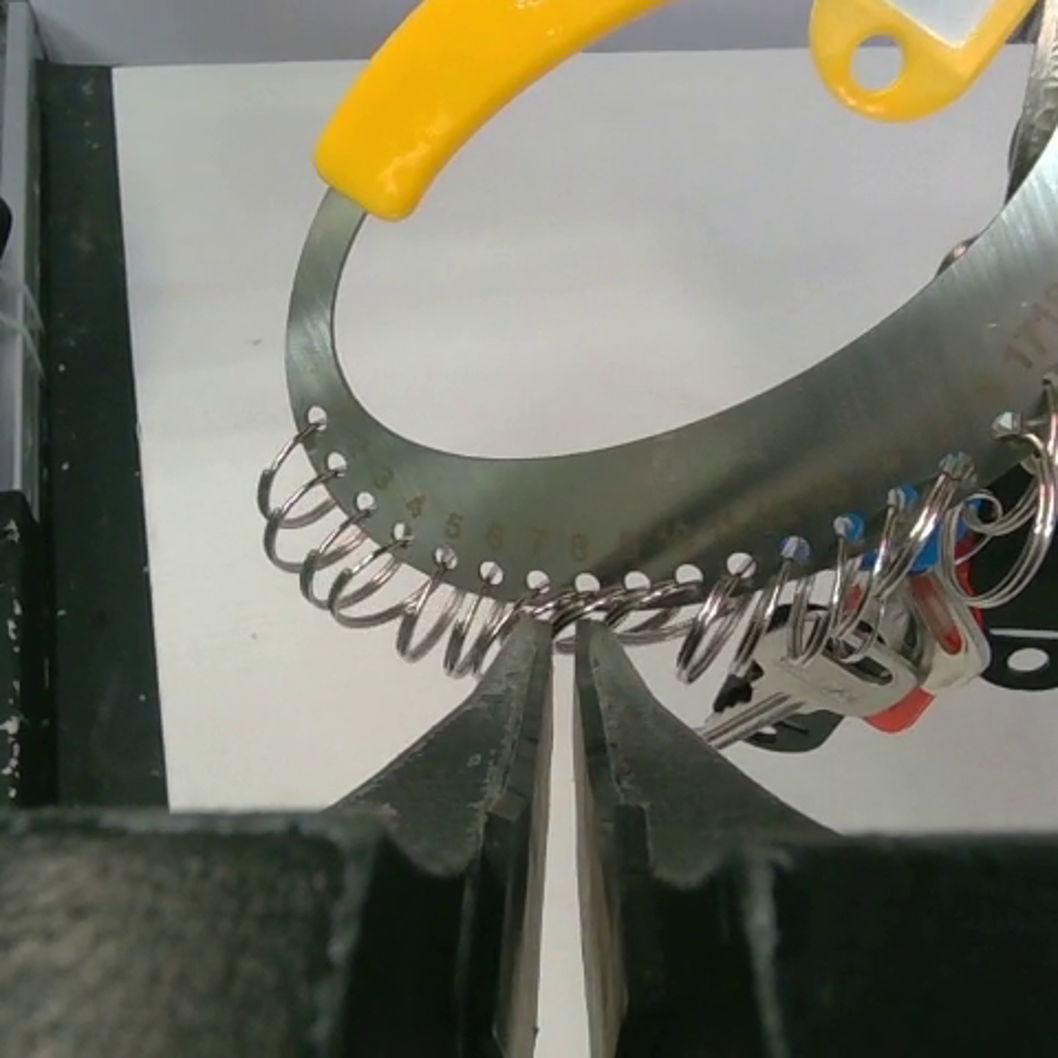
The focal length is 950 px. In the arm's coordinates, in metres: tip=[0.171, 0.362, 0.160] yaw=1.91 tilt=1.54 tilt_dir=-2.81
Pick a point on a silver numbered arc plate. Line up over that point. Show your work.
Silver numbered arc plate: at (704, 494)
Spot straight below the gripper: (560, 638)
Error right in the picture ~ 0.017 m
Error up in the picture ~ 0.007 m
Picture right, in the arm's axes = (cos(yaw), sin(yaw)) = (cos(1.91), sin(1.91)) = (-0.333, 0.943)
Picture up, in the arm's axes = (-sin(yaw), cos(yaw)) = (-0.943, -0.333)
Move = error right * picture right + error up * picture up = 0.017 * (-0.333, 0.943) + 0.007 * (-0.943, -0.333) = (-0.012, 0.014) m
Goal = tip + move = (0.171, 0.362) + (-0.012, 0.014) = (0.159, 0.376) m
Length of the move = sqrt((-0.012)**2 + 0.014**2) = 0.018 m
Already lined up (within 0.02 m)? 0.018 < 0.02, so yes
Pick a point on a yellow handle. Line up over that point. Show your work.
Yellow handle: at (944, 65)
Spot straight below the gripper: (560, 638)
Error right in the picture ~ 0.041 m
Error up in the picture ~ 0.040 m
Picture right, in the arm's axes = (cos(yaw), sin(yaw)) = (cos(1.91), sin(1.91)) = (-0.333, 0.943)
Picture up, in the arm's axes = (-sin(yaw), cos(yaw)) = (-0.943, -0.333)
Move = error right * picture right + error up * picture up = 0.041 * (-0.333, 0.943) + 0.040 * (-0.943, -0.333) = (-0.051, 0.025) m
Goal = tip + move = (0.171, 0.362) + (-0.051, 0.025) = (0.120, 0.387) m
Length of the move = sqrt((-0.051)**2 + 0.025**2) = 0.057 m
Already lined up (within 0.02 m)? 0.057 >= 0.02, so no
